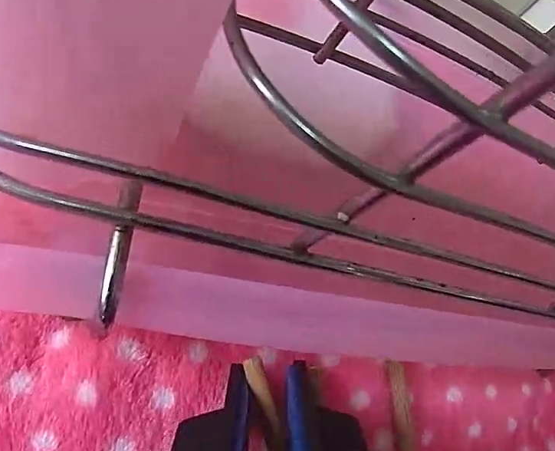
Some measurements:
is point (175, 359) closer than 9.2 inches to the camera Yes.
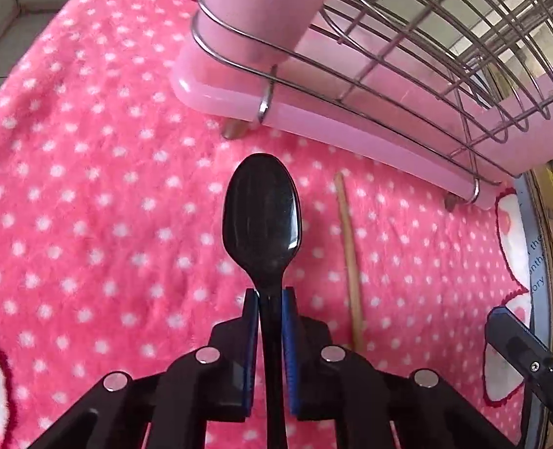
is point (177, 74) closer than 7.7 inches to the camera Yes.
